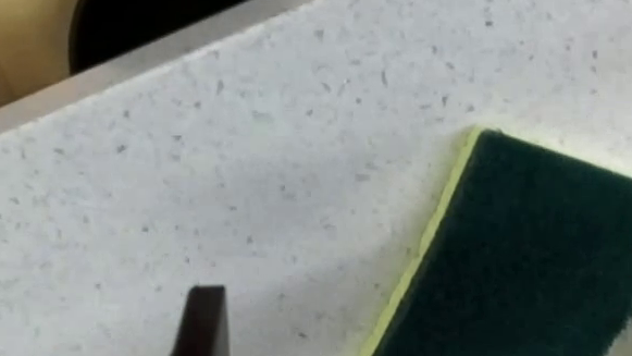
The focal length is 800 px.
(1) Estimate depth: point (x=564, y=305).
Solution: 9.8 inches
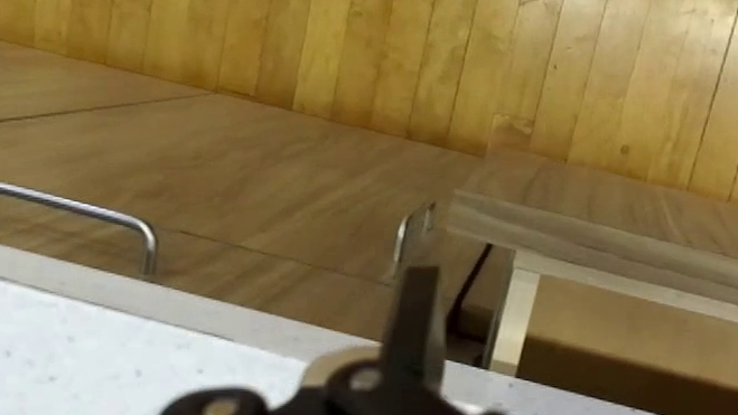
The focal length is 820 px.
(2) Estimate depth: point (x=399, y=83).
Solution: 44.8 inches
